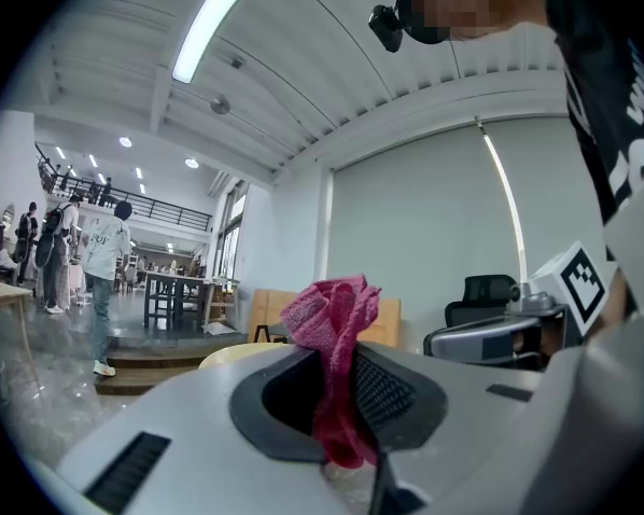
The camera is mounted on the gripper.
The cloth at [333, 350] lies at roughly 0.3 ft from the camera.
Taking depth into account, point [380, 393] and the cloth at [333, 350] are 0.1 ft apart.
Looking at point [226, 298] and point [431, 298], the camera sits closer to point [431, 298].
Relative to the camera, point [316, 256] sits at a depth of 5.5 ft.
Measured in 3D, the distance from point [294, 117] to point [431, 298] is 7.6 ft.
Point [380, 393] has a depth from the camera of 0.2 ft.
